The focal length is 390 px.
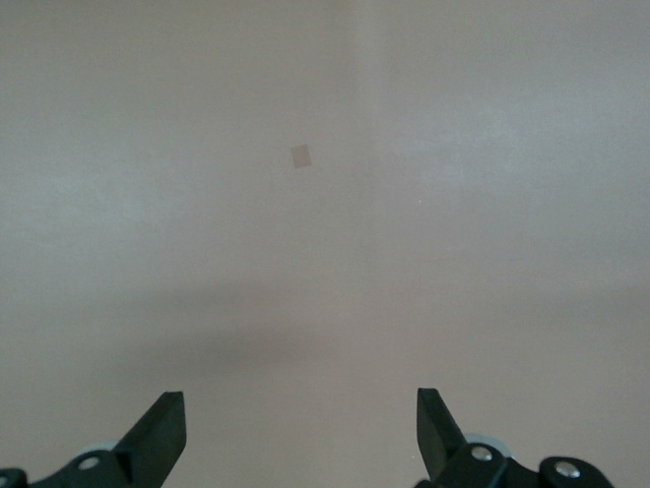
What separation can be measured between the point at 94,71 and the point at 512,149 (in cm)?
57.4

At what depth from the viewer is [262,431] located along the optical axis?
23.24 inches

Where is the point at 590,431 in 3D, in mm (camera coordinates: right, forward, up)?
(389, 578, -271)

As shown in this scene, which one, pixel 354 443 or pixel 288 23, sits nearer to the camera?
pixel 288 23

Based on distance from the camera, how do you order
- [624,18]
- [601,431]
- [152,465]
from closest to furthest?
1. [152,465]
2. [624,18]
3. [601,431]

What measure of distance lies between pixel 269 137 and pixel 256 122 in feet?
0.088

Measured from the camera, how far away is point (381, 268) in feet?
1.833

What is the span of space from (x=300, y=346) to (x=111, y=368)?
282 mm

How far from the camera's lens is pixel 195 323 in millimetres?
571

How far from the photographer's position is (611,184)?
21.01 inches

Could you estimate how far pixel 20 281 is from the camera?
0.559m

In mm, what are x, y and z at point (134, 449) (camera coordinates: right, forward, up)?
(-57, 115, -59)

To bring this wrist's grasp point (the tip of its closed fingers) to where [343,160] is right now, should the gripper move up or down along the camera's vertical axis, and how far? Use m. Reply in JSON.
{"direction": "up", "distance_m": 0.183}

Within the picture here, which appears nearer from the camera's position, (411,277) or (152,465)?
(152,465)

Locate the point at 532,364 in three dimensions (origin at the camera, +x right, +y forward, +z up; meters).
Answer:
(0.298, 0.569, -0.169)

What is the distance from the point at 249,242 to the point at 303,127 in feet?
0.575

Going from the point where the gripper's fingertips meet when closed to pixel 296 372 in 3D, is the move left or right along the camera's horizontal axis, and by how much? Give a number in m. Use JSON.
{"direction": "left", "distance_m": 0.037}

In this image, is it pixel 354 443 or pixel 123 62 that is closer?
pixel 123 62

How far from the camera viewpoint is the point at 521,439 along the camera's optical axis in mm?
583

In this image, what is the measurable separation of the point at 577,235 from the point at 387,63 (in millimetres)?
353

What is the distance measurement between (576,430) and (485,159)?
1.387 ft

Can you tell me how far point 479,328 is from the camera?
0.566 metres

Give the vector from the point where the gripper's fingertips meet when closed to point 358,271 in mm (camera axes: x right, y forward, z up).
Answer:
(53, 395, 29)

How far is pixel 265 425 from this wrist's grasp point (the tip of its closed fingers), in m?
0.479

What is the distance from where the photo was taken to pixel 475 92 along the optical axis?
52.3 centimetres

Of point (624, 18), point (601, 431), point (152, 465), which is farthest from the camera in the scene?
point (601, 431)

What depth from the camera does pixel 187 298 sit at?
56.7 centimetres
